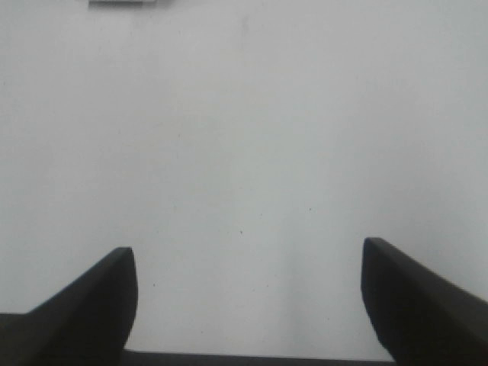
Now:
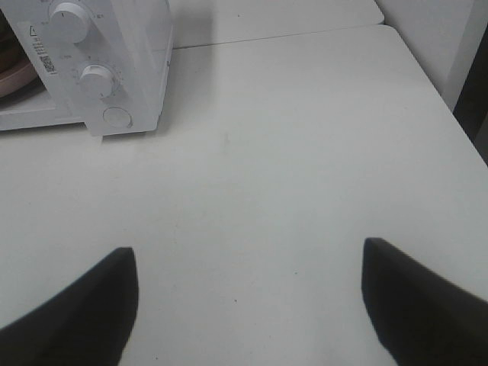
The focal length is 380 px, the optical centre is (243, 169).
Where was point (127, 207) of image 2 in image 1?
[121, 103]
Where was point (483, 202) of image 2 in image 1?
out of view
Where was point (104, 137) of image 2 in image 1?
[90, 2]
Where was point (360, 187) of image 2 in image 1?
[399, 113]
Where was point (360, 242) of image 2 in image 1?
[387, 181]
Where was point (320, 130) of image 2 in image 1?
[364, 27]
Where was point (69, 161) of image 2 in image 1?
[48, 29]
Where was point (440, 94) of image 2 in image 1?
out of view
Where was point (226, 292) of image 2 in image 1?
[231, 220]
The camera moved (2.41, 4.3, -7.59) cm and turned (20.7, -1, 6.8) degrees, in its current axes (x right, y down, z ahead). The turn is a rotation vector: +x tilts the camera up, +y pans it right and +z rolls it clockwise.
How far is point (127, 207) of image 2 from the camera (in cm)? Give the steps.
In image 1: (121, 103)
Lens distortion: small
Corrected for the turn = (121, 103) rotated by (-20.7, 1, -6.8) degrees = (128, 256)
Shift in y = 256 - 207 = 49 px
Pixels from centre = 256 - 169 = 87 px
Depth = (focal length · move down - pixels from centre · move ahead) / shift = (380 · 4.3 - 87 · (-7.59)) / 49 = (1634 - (-660.33)) / 49 = 2294.33 / 49 = 46.8 cm
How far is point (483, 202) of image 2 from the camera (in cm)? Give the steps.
In image 1: out of view, so can't triangulate
Depth ≈ 42.7 cm
